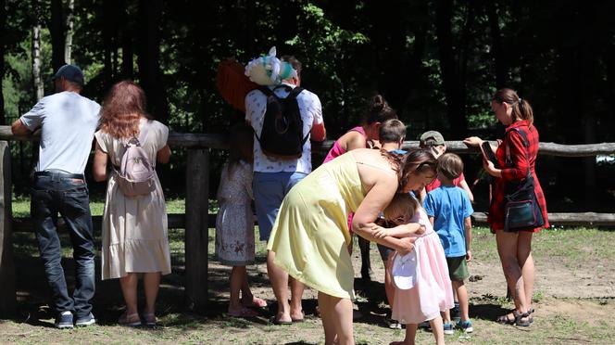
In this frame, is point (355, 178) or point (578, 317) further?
point (578, 317)

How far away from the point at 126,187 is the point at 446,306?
2.47m

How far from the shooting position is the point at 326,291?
16.0ft

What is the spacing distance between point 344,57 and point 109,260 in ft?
53.9

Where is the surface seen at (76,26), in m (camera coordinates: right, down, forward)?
(-8.64, -5.45, 31.39)

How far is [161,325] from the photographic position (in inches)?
257

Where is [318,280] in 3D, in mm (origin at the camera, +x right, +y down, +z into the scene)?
(62, 629, 4898)

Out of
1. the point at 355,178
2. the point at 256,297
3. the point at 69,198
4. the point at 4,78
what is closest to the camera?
the point at 355,178

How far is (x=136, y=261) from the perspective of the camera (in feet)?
20.6

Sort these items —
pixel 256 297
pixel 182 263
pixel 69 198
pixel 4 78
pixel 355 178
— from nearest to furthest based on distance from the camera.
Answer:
1. pixel 355 178
2. pixel 69 198
3. pixel 256 297
4. pixel 182 263
5. pixel 4 78

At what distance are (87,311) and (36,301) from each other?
93 cm

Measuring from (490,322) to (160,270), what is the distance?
269 cm

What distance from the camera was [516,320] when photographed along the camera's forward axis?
22.2 feet

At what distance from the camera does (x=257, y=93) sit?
6426 millimetres

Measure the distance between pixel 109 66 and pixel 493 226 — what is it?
797 inches

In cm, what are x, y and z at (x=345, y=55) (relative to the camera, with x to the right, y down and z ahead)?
(101, -307, 2200)

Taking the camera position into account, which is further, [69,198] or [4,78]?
[4,78]

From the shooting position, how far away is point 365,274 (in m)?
7.96

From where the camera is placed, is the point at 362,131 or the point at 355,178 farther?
the point at 362,131

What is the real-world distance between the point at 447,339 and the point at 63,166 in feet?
10.2

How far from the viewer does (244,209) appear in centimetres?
668

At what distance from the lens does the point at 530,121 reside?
6664mm

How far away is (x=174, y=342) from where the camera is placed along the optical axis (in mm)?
6008
